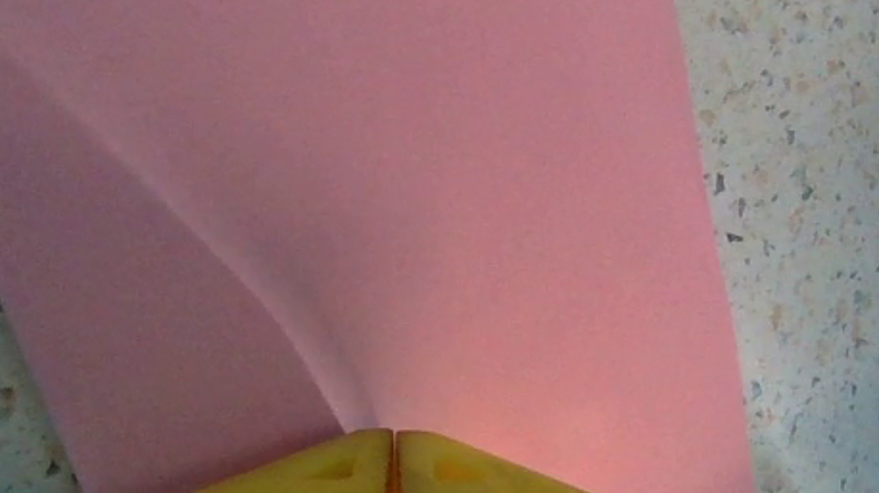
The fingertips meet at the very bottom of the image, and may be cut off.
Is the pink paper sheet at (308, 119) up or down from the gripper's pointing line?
up
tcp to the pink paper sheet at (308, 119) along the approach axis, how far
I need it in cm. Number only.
1.2
